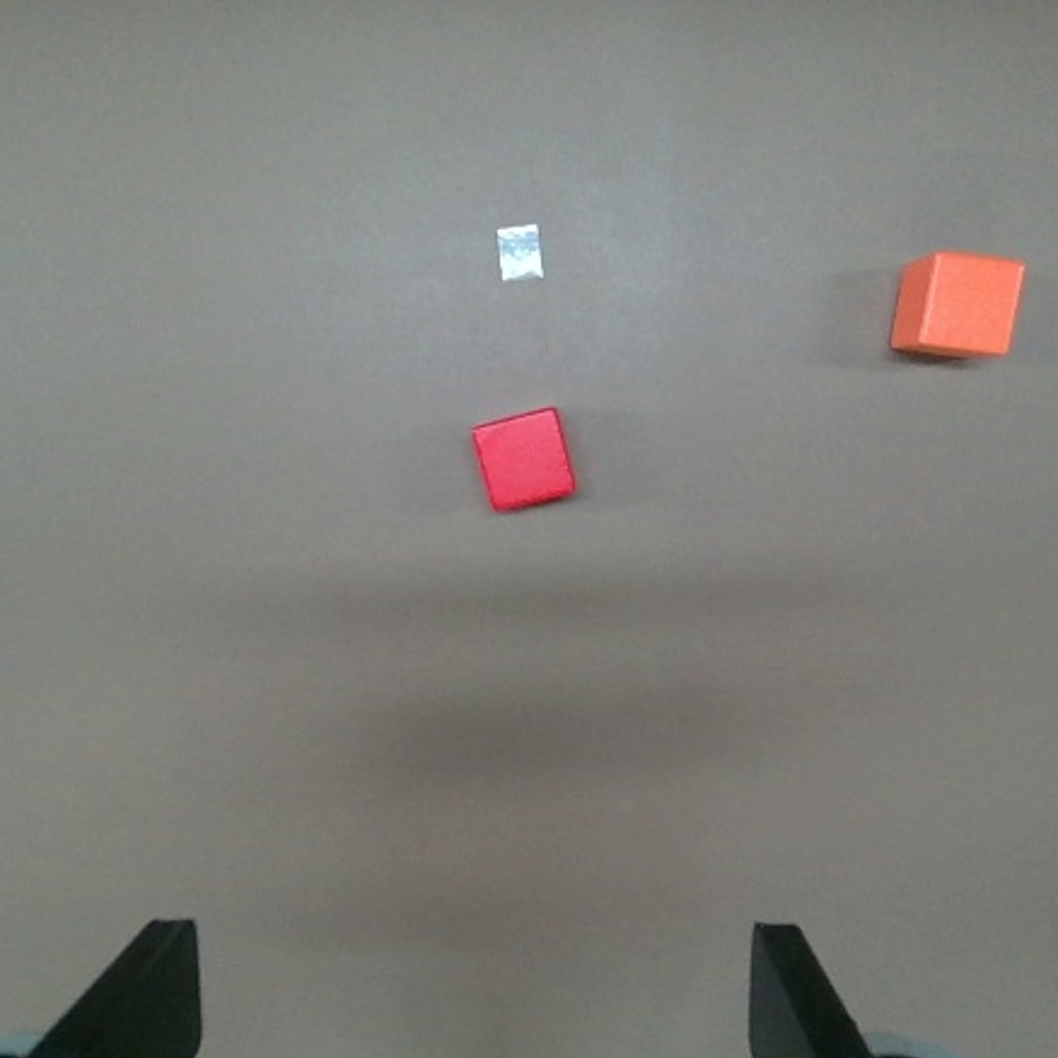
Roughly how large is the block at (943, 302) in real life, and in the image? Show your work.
Physical size ≈ 6.1 cm
Edges: (898, 297), (1016, 312)
Size in pixels = √((1016 − 898)² + (312 − 297)²) = 119 px
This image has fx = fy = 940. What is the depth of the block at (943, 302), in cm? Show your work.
Distance = focal length × physical size / size in pixels = 940 × 6.1 / 119 = 48.2 cm
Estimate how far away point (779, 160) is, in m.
0.526
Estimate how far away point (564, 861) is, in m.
0.621
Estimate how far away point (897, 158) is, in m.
0.524
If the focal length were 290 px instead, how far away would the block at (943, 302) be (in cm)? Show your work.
Distance = focal length × physical size / size in pixels = 290 × 6.1 / 119 = 14.9 cm
